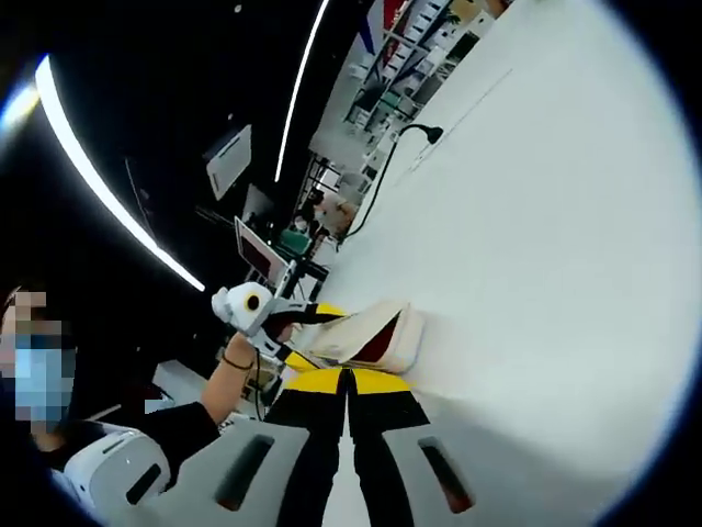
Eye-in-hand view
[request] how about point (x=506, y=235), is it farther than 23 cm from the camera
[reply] No
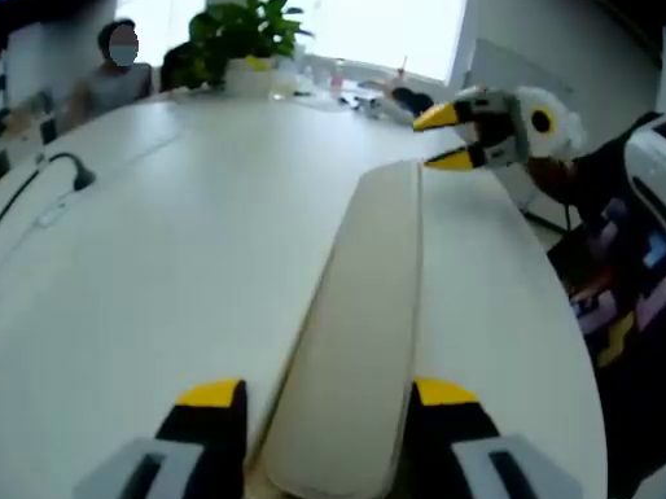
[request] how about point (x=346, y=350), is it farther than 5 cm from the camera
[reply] Yes
